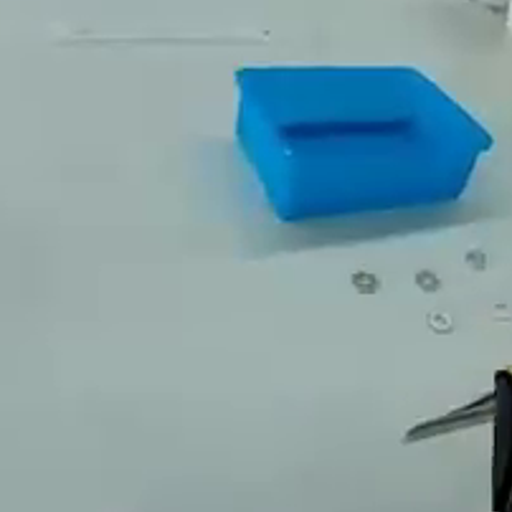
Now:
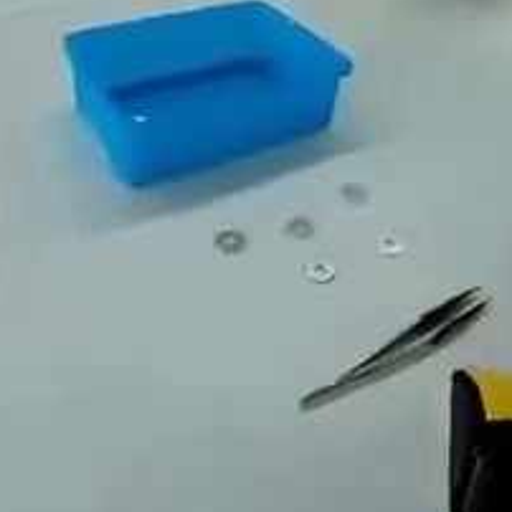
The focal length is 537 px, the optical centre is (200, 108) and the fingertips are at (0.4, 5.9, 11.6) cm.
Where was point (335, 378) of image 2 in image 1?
[441, 415]
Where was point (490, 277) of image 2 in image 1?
out of view
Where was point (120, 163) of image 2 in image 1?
[275, 197]
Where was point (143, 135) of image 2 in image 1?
[299, 175]
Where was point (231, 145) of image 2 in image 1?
[376, 197]
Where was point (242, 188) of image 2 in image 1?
[379, 237]
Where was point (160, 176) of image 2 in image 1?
[308, 214]
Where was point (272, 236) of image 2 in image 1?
[401, 284]
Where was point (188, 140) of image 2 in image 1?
[339, 185]
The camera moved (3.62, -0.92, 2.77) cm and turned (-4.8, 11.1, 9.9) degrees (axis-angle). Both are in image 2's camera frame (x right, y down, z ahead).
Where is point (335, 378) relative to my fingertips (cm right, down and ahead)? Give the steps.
Same point in image 1: (441, 415)
Lens distortion: too large to triangulate
Depth by eye ~ 22.5 cm
Right of the camera ~ 6.4 cm
Down from the camera ~ 12.7 cm
From the fingertips = (right, down, depth) - fingertips = (6.4, 12.7, 22.5) - (0.4, 5.9, 11.6) = (6.0, 6.8, 10.9) cm
Would closing now pinch that exact spot? no
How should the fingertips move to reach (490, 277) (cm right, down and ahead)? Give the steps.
Same point in image 1: out of view, so can't triangulate
Depth by eye ~ 27.2 cm
Right of the camera ~ 17.1 cm
Down from the camera ~ 10.0 cm
From the fingertips = (right, down, depth) - fingertips = (17.1, 10.0, 27.2) - (0.4, 5.9, 11.6) = (16.7, 4.1, 15.6) cm
Would closing now pinch that exact spot? no
